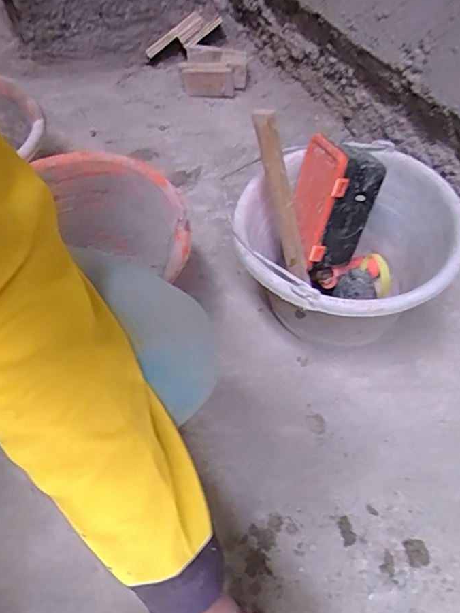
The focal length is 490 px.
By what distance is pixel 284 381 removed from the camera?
59.4 cm

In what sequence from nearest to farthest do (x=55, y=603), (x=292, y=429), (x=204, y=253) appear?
(x=55, y=603), (x=292, y=429), (x=204, y=253)

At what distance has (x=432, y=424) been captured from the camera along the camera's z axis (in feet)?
1.825

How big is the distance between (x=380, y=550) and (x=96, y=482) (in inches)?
14.15

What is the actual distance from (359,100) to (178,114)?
12.67 inches

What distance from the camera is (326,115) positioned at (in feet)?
2.841

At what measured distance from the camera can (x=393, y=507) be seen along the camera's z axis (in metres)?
0.504

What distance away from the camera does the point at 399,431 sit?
553mm

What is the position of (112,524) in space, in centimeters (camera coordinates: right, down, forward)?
(-6.2, 11.6, 25.5)

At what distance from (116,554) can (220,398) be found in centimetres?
33.9

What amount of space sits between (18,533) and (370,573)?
0.368m

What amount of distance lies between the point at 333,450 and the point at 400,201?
1.035ft

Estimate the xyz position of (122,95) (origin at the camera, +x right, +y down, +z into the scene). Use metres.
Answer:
(-0.195, -0.382, 0.915)

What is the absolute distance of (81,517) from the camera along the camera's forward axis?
26.0 centimetres

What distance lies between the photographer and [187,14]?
3.133ft

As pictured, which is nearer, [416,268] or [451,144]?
[416,268]

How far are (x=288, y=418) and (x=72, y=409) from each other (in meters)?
0.361

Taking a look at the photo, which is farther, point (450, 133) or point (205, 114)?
point (205, 114)

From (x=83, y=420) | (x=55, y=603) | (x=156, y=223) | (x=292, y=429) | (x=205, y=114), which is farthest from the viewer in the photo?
(x=205, y=114)

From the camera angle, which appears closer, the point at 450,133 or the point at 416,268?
the point at 416,268

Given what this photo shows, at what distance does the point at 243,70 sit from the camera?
898mm

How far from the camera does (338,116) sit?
2.763ft

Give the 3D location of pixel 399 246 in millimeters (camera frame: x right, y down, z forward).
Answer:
(219, -77, 626)
